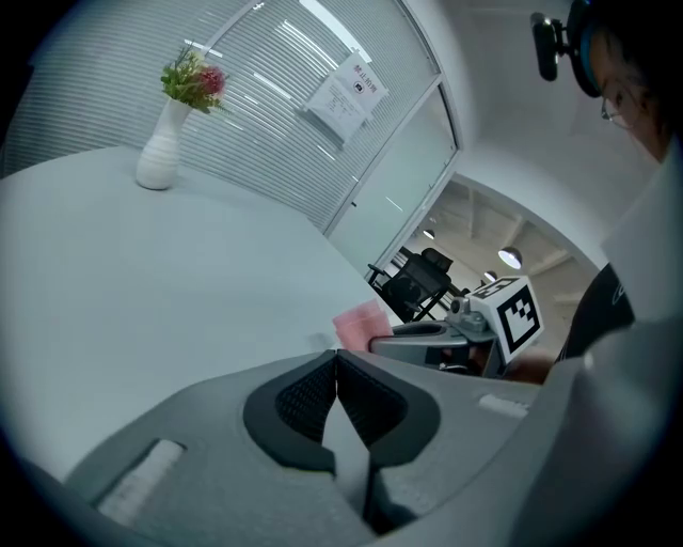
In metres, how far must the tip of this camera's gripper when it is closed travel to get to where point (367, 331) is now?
0.08

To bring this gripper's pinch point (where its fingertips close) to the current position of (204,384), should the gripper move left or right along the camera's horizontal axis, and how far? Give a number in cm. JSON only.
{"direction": "left", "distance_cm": 6.7}

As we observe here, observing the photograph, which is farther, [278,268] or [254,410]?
[278,268]

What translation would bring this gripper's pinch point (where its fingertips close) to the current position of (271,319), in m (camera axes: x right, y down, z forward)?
(-0.092, 0.008, 0.078)

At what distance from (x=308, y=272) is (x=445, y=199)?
17.072 ft

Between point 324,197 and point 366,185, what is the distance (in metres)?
0.49

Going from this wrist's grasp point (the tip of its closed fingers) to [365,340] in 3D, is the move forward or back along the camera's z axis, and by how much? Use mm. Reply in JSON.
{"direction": "forward", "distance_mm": 69}

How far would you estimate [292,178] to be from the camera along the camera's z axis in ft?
2.68

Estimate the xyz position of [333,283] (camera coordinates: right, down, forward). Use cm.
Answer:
(-1.3, 3.0, 38.1)

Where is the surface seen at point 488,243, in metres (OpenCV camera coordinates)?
(4.331, -0.818, 3.671)

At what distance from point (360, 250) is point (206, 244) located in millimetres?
1563

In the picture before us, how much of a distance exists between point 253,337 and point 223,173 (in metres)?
0.83

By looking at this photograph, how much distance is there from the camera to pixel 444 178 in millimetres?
1576

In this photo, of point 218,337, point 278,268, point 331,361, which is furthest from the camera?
point 278,268

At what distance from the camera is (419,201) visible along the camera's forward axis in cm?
168.4

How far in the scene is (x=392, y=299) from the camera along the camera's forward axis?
1.64 metres

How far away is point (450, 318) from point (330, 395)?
17.5 centimetres

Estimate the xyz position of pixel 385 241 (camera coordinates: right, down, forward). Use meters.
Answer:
(0.544, -0.341, 1.824)

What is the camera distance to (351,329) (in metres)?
0.18

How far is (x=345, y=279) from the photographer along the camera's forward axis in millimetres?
451

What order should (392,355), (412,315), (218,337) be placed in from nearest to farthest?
1. (218,337)
2. (392,355)
3. (412,315)

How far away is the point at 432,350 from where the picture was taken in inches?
5.44

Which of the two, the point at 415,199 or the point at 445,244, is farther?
the point at 445,244

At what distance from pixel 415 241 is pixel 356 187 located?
4.71 meters

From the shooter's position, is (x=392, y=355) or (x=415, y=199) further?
(x=415, y=199)

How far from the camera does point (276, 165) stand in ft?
2.37

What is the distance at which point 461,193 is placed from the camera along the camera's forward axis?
3459 millimetres
